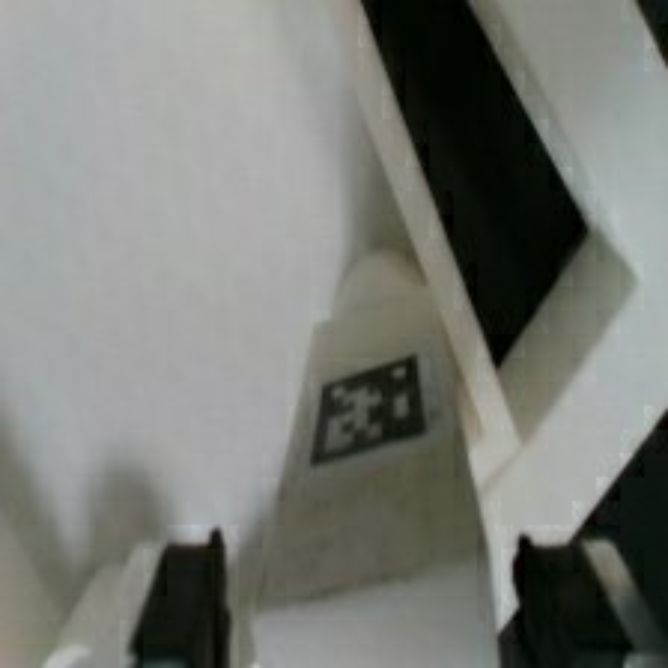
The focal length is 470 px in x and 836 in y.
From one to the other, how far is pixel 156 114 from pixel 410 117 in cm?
7.5

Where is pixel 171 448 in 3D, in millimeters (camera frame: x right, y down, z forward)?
(-57, 23, 161)

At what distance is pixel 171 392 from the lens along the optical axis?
15.7cm

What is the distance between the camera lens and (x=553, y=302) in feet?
0.454

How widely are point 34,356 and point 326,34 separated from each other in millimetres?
114

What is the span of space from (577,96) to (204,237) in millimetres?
105

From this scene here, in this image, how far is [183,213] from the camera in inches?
5.74

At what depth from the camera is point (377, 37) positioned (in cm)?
13.2

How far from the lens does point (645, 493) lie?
5.95 inches

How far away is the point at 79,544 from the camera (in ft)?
0.561

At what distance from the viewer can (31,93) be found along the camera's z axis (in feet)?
0.462

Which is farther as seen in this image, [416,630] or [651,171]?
[651,171]

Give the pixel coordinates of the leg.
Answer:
(374, 418)

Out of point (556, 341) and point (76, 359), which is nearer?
point (556, 341)

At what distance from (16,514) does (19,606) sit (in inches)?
0.78

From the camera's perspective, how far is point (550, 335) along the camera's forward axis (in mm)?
134

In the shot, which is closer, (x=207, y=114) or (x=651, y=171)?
(x=651, y=171)

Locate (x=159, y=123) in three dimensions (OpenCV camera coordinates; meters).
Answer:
(-0.053, -0.034, 0.141)
